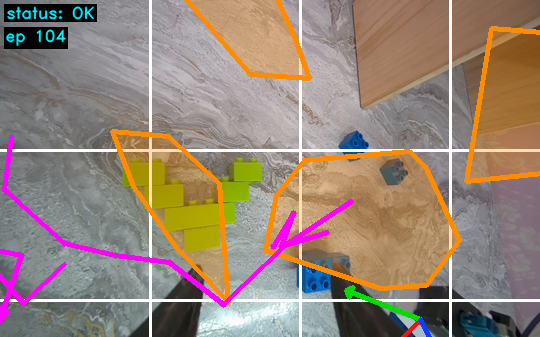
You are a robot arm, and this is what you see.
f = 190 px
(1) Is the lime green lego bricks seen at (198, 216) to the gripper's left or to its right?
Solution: left
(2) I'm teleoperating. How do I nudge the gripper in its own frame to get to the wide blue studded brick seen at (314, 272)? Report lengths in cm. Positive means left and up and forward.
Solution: [-5, -10, 7]
